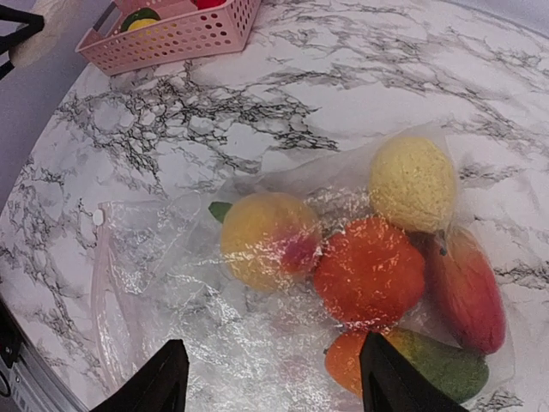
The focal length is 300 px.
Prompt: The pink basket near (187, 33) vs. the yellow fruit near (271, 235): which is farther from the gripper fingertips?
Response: pink basket

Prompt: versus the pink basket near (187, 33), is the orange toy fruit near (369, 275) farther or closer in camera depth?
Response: closer

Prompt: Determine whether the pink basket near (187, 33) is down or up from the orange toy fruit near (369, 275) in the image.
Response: up

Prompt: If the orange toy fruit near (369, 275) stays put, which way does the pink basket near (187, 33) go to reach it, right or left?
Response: right

